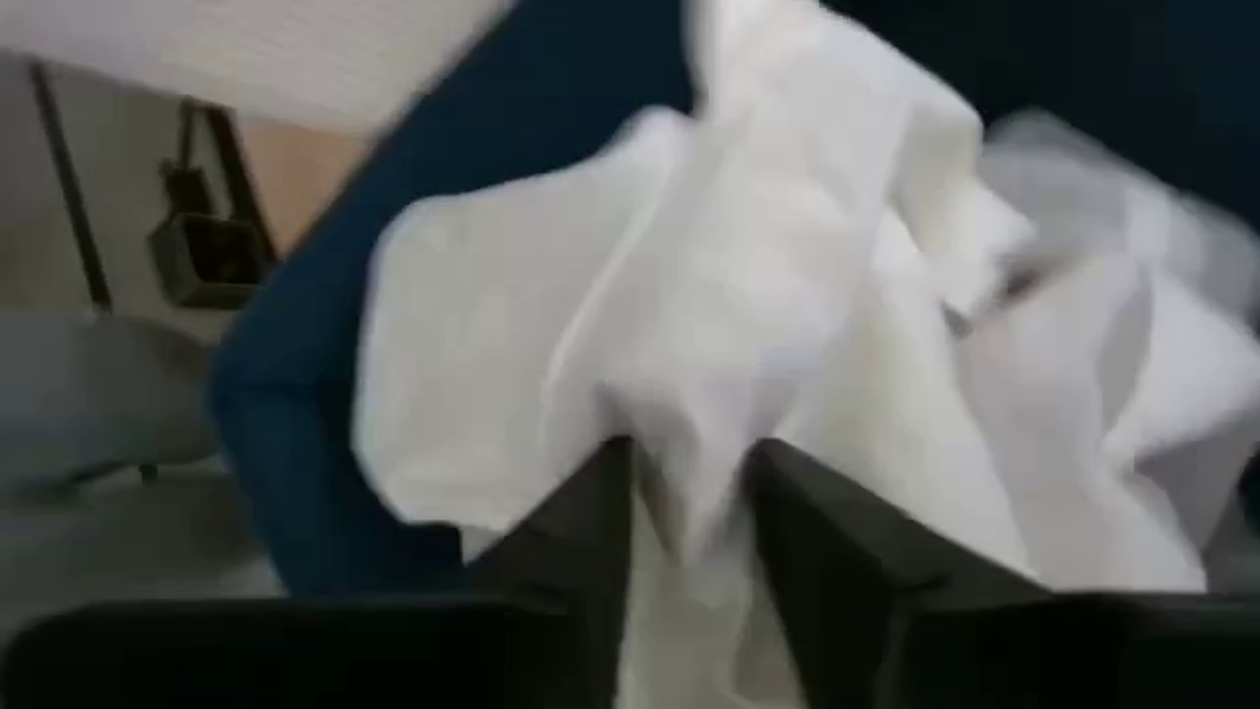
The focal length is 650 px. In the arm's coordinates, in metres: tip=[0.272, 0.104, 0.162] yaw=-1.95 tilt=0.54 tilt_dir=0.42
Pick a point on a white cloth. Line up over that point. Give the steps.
White cloth: at (688, 501)
Where the gripper would land: (699, 466)
Offset right in the image ≈ 0.000 m
Offset up in the image ≈ -0.005 m
Image right, in the arm's axes = (cos(yaw), sin(yaw)) = (cos(-1.95), sin(-1.95)) = (-0.370, -0.929)
Image up, in the arm's axes = (-sin(yaw), cos(yaw)) = (0.929, -0.370)
Move = offset right × image right + offset up × image up = 0.000 × (-0.370, -0.929) + (-0.005) × (0.929, -0.370) = (-0.005, 0.002) m
Goal = tip + move = (0.272, 0.104) + (-0.005, 0.002) = (0.267, 0.106) m
Length of the move = √((-0.005)² + 0.002²) = 0.005 m
Lined up already (within 0.02 m)? 0.005 < 0.02, so yes
